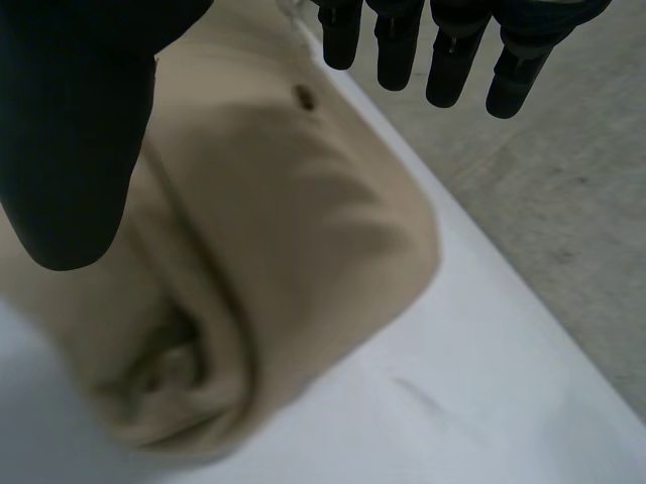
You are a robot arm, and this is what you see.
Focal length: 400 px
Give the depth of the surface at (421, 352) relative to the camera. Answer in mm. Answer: approximately 274 mm
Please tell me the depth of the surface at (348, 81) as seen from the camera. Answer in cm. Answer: approximately 80.7 cm
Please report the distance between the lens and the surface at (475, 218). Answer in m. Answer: approximately 0.706 m
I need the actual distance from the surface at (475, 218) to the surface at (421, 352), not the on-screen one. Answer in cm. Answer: approximately 49.4 cm
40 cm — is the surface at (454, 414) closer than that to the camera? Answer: yes
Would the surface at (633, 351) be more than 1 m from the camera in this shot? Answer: no
